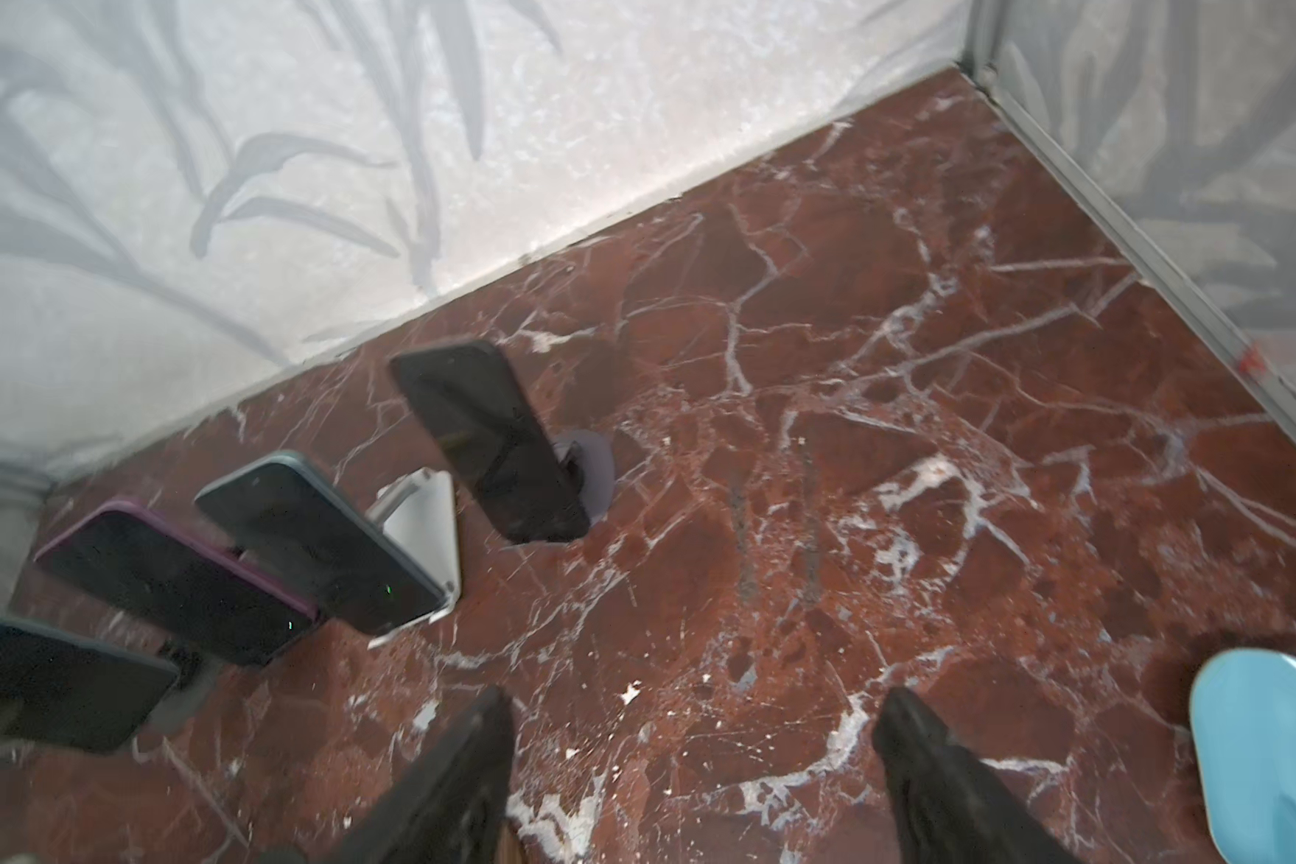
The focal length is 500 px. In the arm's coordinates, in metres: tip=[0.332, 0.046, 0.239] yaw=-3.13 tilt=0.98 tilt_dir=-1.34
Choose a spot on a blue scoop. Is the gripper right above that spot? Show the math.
Blue scoop: at (1279, 714)
Where the gripper would land: (809, 703)
Error right in the picture ≈ 0.206 m
Error up in the picture ≈ -0.005 m
Picture right, in the arm's axes = (cos(yaw), sin(yaw)) = (cos(-3.13), sin(-3.13)) = (-1.000, -0.012)
Picture up, in the arm's axes = (-sin(yaw), cos(yaw)) = (0.012, -1.000)
Move = error right × picture right + error up × picture up = 0.206 × (-1.000, -0.012) + (-0.005) × (0.012, -1.000) = (-0.206, 0.003) m
Goal = tip + move = (0.332, 0.046) + (-0.206, 0.003) = (0.126, 0.049) m
Length of the move = √((-0.206)² + 0.003²) = 0.206 m
Lined up (within 0.02 m)? 0.206 ≥ 0.02, so no
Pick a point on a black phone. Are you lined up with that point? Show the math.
Black phone: at (459, 383)
Where the gripper would land: (809, 703)
Error right in the picture ≈ -0.156 m
Error up in the picture ≈ 0.148 m
Picture right, in the arm's axes = (cos(yaw), sin(yaw)) = (cos(-3.13), sin(-3.13)) = (-1.000, -0.012)
Picture up, in the arm's axes = (-sin(yaw), cos(yaw)) = (0.012, -1.000)
Move = error right × picture right + error up × picture up = -0.156 × (-1.000, -0.012) + 0.148 × (0.012, -1.000) = (0.158, -0.146) m
Goal = tip + move = (0.332, 0.046) + (0.158, -0.146) = (0.490, -0.100) m
Length of the move = √(0.158² + (-0.146)²) = 0.215 m
Lined up (within 0.02 m)? 0.215 ≥ 0.02, so no
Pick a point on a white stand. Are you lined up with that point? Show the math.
White stand: at (415, 509)
Where the gripper would land: (809, 703)
Error right in the picture ≈ -0.311 m
Error up in the picture ≈ 0.140 m
Picture right, in the arm's axes = (cos(yaw), sin(yaw)) = (cos(-3.13), sin(-3.13)) = (-1.000, -0.012)
Picture up, in the arm's axes = (-sin(yaw), cos(yaw)) = (0.012, -1.000)
Move = error right × picture right + error up × picture up = -0.311 × (-1.000, -0.012) + 0.140 × (0.012, -1.000) = (0.313, -0.136) m
Goal = tip + move = (0.332, 0.046) + (0.313, -0.136) = (0.645, -0.090) m
Length of the move = √(0.313² + (-0.136)²) = 0.341 m
Lined up (within 0.02 m)? 0.341 ≥ 0.02, so no
